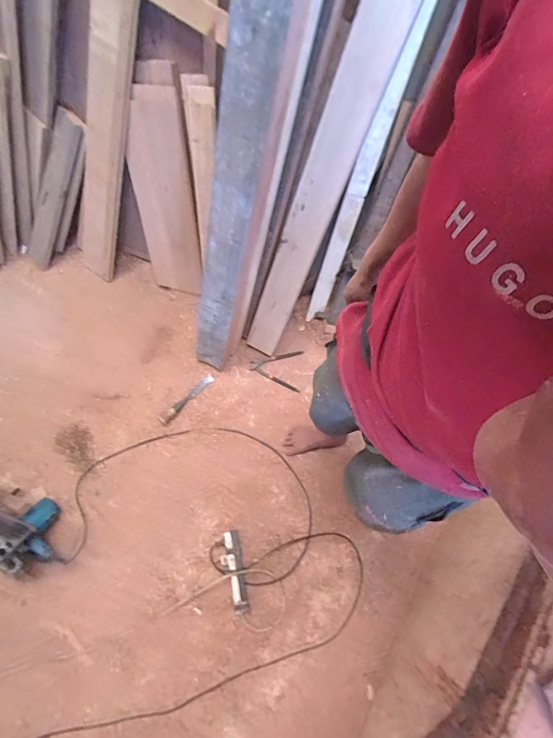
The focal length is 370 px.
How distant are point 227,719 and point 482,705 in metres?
0.95

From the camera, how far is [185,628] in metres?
1.26

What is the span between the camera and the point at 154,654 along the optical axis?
4.056ft

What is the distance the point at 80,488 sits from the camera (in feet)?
4.51

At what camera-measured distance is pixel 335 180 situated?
1.06 m

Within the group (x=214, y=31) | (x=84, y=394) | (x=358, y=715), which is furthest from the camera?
(x=84, y=394)

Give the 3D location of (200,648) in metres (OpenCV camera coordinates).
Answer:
(-0.261, 0.953, 1.246)

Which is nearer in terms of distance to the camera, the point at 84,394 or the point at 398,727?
the point at 398,727

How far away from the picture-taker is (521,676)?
0.63 m

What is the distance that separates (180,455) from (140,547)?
1.157 feet

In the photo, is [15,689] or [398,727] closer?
[398,727]

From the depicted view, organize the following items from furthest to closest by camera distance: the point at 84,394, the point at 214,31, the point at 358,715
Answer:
1. the point at 84,394
2. the point at 358,715
3. the point at 214,31

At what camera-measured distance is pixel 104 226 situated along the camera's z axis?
147.9 centimetres

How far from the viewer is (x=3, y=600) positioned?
128.1cm

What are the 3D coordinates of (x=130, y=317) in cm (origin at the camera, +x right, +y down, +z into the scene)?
(-64.8, -22.9, 161.6)

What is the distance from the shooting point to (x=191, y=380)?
148.1 centimetres

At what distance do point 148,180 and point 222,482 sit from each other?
1.17 meters

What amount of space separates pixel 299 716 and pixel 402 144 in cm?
184.8

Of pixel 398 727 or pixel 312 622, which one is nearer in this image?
pixel 398 727

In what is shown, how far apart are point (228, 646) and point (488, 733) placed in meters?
0.89

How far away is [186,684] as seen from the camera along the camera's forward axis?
121.9 cm

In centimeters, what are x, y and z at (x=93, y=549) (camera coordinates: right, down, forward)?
(-66.5, 65.5, 132.4)

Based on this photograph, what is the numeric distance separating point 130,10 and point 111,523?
1.68 metres
